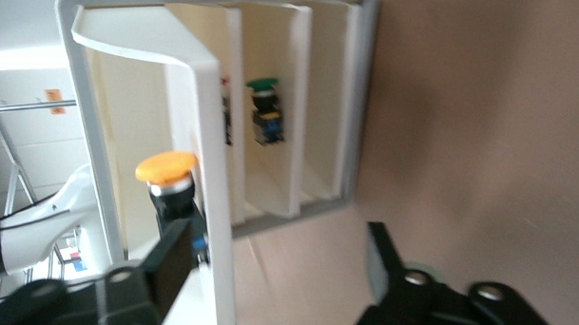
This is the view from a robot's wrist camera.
Give the horizontal offset in the image from the fingertips to the small green-capped button located at (265, 109).

3.3 cm left, more or less.

Teleop check: in the wrist view, should I jog up or down to line up with the small green-capped button located at (265, 109), and how far?

About 3.6 cm up.

if the hand moves 10 cm straight ahead, does it still fall short of the small green-capped button located at (265, 109)
Write 1 for yes and 0 for no.

1

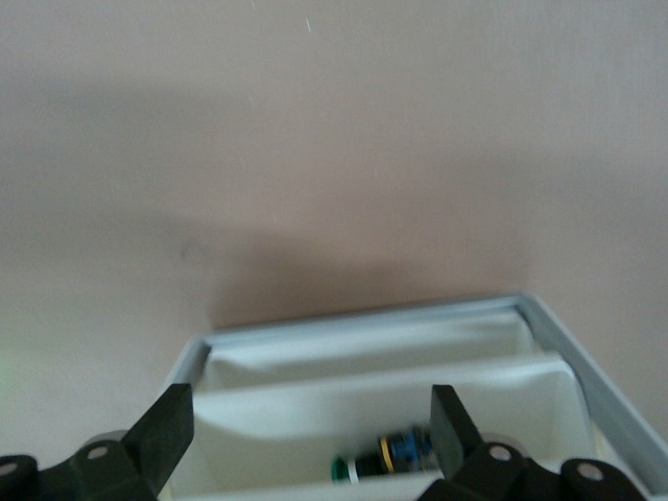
Give the horizontal offset in the image from the fingertips to the white tray located at (543, 359).

14.2 cm right, more or less.

if the hand moves 5.7 cm straight ahead, does it still fall short of the white tray located at (543, 359)
Write 1 for yes and 0 for no.

1

